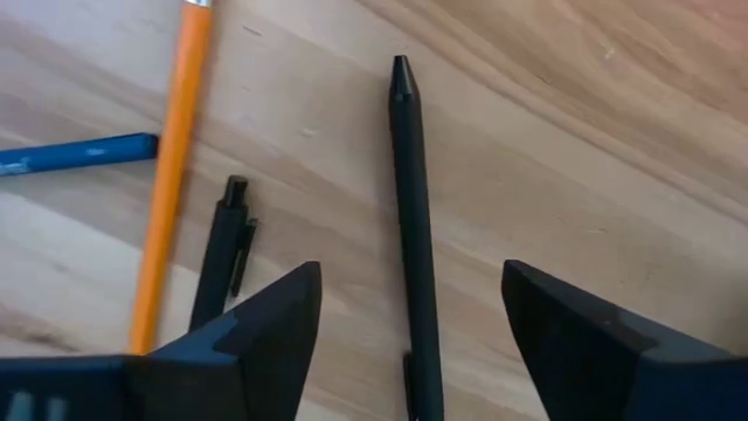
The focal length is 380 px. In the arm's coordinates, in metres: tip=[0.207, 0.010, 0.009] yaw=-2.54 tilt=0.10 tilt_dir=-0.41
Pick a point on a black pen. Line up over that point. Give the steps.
Black pen: pixel (414, 244)
Where the gripper would land: (416, 252)
Error right in the picture ≈ -0.001 m
Error up in the picture ≈ 0.003 m
Picture right, in the arm's axes = (cos(yaw), sin(yaw)) = (cos(-2.54), sin(-2.54)) = (-0.824, -0.566)
Picture up, in the arm's axes = (-sin(yaw), cos(yaw)) = (0.566, -0.824)
Move = error right · picture right + error up · picture up = -0.001 · (-0.824, -0.566) + 0.003 · (0.566, -0.824) = (0.003, -0.002) m
Goal = tip + move = (0.207, 0.010) + (0.003, -0.002) = (0.210, 0.008) m
Length of the move = √(0.003² + (-0.002)²) = 0.004 m
Lined up already (within 0.02 m)? 0.004 < 0.02, so yes
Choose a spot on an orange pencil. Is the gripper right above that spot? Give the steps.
Orange pencil: pixel (172, 164)
Where the gripper would land: (416, 252)
Error right in the picture ≈ -0.077 m
Error up in the picture ≈ 0.030 m
Picture right, in the arm's axes = (cos(yaw), sin(yaw)) = (cos(-2.54), sin(-2.54)) = (-0.824, -0.566)
Picture up, in the arm's axes = (-sin(yaw), cos(yaw)) = (0.566, -0.824)
Move = error right · picture right + error up · picture up = -0.077 · (-0.824, -0.566) + 0.030 · (0.566, -0.824) = (0.080, 0.019) m
Goal = tip + move = (0.207, 0.010) + (0.080, 0.019) = (0.287, 0.029) m
Length of the move = √(0.080² + 0.019²) = 0.082 m
Lined up (within 0.02 m)? 0.082 ≥ 0.02, so no
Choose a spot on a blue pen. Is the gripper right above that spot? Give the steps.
Blue pen: pixel (71, 157)
Where the gripper would land: (416, 252)
Error right in the picture ≈ -0.108 m
Error up in the picture ≈ 0.032 m
Picture right, in the arm's axes = (cos(yaw), sin(yaw)) = (cos(-2.54), sin(-2.54)) = (-0.824, -0.566)
Picture up, in the arm's axes = (-sin(yaw), cos(yaw)) = (0.566, -0.824)
Move = error right · picture right + error up · picture up = -0.108 · (-0.824, -0.566) + 0.032 · (0.566, -0.824) = (0.107, 0.035) m
Goal = tip + move = (0.207, 0.010) + (0.107, 0.035) = (0.314, 0.045) m
Length of the move = √(0.107² + 0.035²) = 0.113 m
Lined up (within 0.02 m)? 0.113 ≥ 0.02, so no
